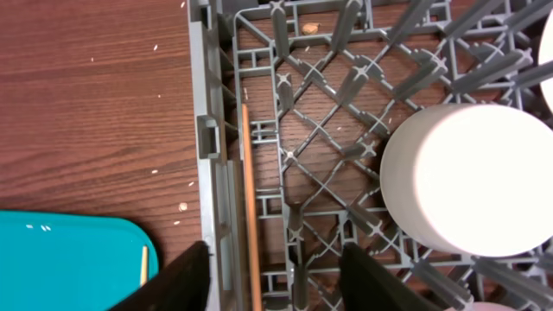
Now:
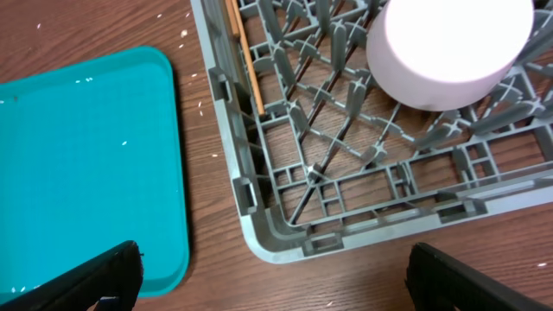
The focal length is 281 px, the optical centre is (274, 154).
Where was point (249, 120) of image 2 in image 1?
out of view
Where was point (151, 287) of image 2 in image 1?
out of view
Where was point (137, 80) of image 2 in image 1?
[114, 251]
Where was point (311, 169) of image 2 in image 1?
out of view
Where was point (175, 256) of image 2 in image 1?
out of view
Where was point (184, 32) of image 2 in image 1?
[183, 205]
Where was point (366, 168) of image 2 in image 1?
out of view
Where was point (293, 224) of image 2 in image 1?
out of view
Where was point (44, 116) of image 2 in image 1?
out of view
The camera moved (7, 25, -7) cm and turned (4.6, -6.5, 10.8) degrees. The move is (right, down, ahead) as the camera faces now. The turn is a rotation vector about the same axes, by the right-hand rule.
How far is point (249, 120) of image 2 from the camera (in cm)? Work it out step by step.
Match in image 1: out of view, so can't triangulate
Depth by eye ≈ 30.1 cm
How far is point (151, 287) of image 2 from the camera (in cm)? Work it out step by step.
Match in image 1: out of view, so can't triangulate
Depth by eye ≈ 32.5 cm
